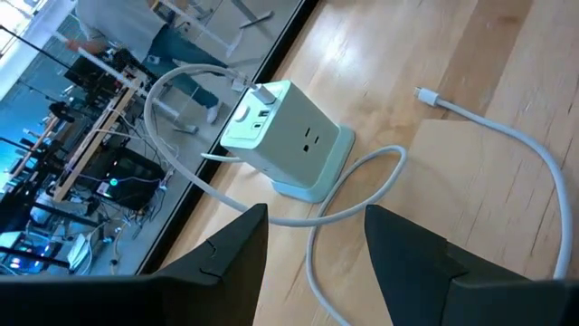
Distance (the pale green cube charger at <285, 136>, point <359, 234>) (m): 0.10
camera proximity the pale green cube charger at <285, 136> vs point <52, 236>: pale green cube charger at <285, 136>
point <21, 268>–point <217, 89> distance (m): 2.85
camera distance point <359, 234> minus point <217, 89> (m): -2.96
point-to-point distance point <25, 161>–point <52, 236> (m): 1.08
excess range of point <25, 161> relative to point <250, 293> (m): 2.67
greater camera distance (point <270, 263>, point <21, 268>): point <21, 268>
